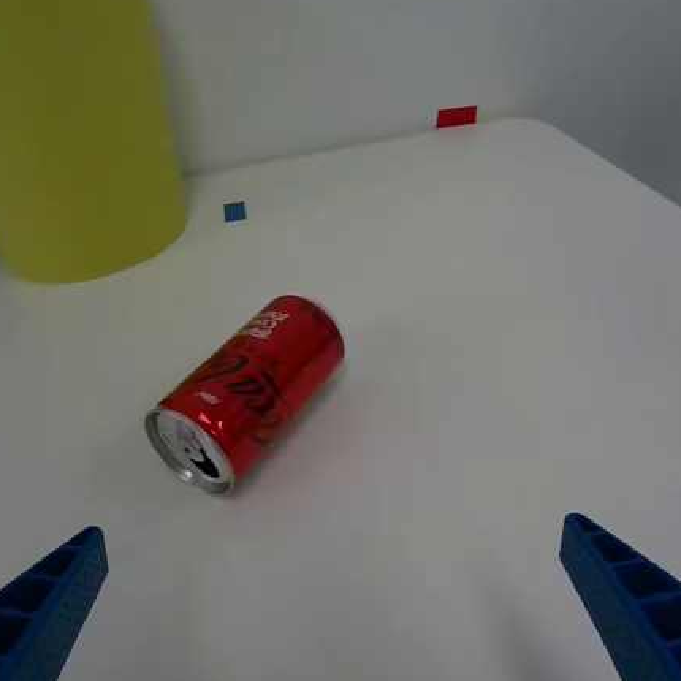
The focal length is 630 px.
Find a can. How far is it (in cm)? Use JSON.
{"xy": [247, 391], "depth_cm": 28.7}
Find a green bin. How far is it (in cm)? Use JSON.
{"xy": [60, 89], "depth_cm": 39.2}
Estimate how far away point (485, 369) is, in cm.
35.0
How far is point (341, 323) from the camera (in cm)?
39.9
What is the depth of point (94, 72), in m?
0.399
